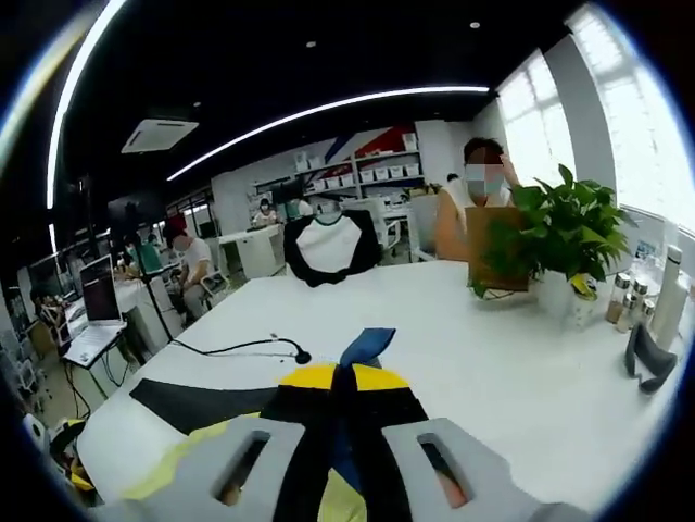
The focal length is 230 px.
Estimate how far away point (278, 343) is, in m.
0.567
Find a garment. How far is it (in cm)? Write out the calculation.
Pixel: (324, 252)
Opposite edges: (284, 256), (377, 240)
Apparent size = √((377 − 284)² + (256 − 240)²) = 94 px
Actual size ≈ 45.6 cm
Depth = focal length × actual size ÷ apparent size = 230 × 45.6 ÷ 94 = 111.6 cm
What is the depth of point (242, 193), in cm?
554.2
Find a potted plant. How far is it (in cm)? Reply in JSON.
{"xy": [529, 250], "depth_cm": 42.1}
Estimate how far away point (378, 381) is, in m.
0.087
